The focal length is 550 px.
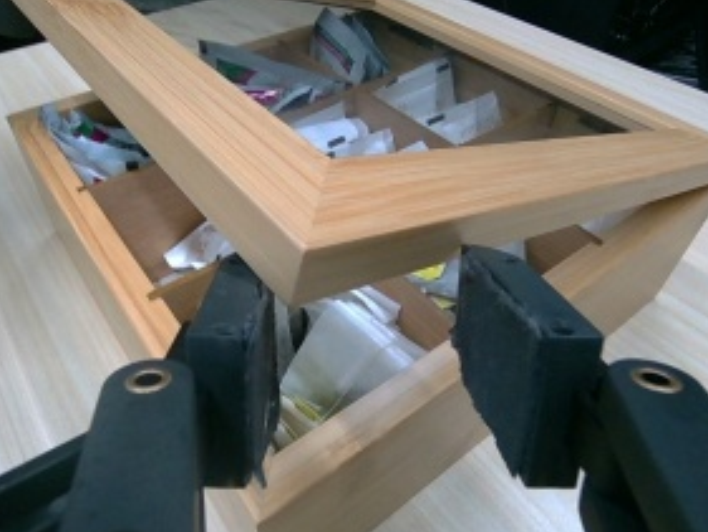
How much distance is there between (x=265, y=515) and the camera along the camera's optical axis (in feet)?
0.42

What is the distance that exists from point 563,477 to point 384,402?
76 millimetres

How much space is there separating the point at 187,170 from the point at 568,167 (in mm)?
102

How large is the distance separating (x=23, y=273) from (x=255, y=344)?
25.9 centimetres

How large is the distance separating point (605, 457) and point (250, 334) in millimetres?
47

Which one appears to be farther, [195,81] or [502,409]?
[195,81]

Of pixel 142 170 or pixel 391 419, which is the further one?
pixel 142 170

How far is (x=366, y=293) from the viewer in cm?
19.2

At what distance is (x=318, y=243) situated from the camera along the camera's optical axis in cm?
7.8

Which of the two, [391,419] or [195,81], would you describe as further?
[391,419]

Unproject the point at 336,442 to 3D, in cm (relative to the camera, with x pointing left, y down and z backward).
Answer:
(0.5, 4.5, -14.2)

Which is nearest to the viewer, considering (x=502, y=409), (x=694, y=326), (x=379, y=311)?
(x=502, y=409)

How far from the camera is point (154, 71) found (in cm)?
12.3

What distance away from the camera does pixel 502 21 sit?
0.54 meters

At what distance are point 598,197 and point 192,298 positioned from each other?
4.99 inches

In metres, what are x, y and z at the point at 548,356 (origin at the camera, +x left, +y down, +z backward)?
(-0.024, 0.011, -0.071)

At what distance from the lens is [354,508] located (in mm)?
167

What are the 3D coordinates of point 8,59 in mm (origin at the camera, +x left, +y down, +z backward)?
(297, -178, -445)

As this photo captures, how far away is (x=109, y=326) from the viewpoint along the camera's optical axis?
25.5 cm

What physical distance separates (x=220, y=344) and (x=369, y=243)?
0.03 m

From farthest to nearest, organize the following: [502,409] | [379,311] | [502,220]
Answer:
[379,311] > [502,220] > [502,409]

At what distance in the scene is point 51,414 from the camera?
22.2cm

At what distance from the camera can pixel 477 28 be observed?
0.52 meters
